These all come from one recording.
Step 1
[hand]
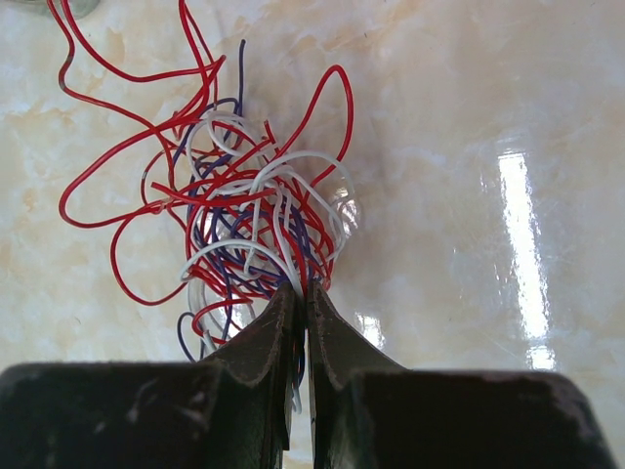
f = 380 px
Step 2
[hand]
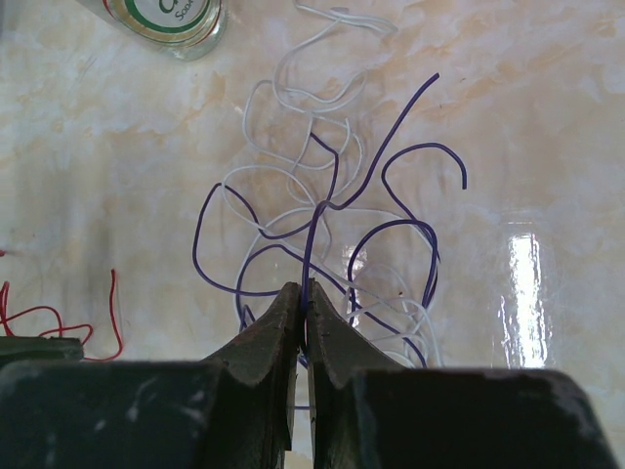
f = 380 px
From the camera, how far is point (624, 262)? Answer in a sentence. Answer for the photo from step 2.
I'd estimate 178 millimetres.
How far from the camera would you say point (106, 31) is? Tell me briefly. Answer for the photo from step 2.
Roughly 276 millimetres.
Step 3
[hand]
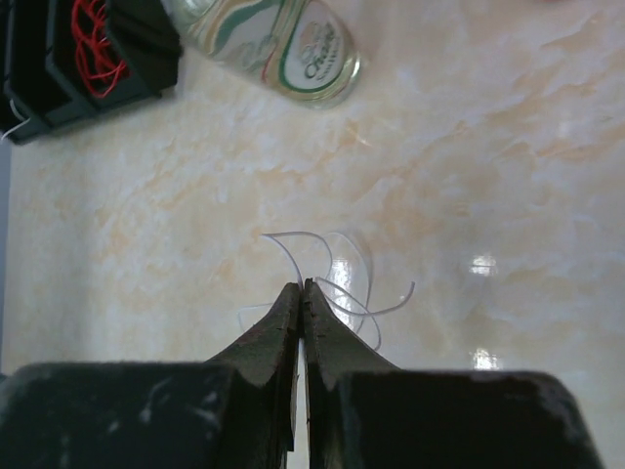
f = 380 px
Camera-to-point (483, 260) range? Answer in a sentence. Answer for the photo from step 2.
The depth is 197 millimetres.
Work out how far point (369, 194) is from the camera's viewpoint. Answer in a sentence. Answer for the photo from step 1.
It's about 184 millimetres away.
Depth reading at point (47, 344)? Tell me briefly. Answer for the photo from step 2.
About 196 millimetres from the camera.
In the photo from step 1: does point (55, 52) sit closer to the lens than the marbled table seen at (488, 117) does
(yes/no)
no
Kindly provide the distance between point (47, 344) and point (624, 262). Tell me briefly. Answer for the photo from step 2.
Straight line: 289 millimetres.
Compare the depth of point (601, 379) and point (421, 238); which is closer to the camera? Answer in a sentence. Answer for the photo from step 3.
Point (601, 379) is nearer the lens.
